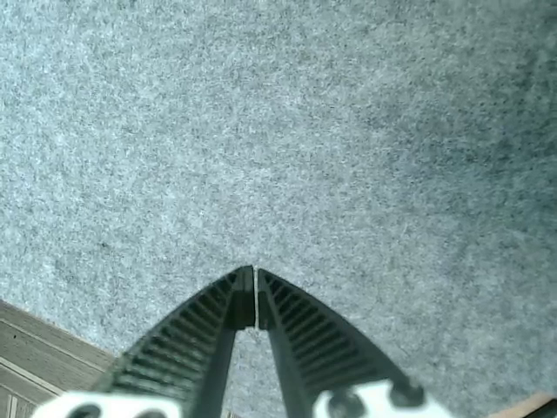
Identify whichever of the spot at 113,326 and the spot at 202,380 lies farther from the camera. spot at 113,326
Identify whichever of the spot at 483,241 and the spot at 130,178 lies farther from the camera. spot at 130,178
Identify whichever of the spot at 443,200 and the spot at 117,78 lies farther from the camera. spot at 117,78
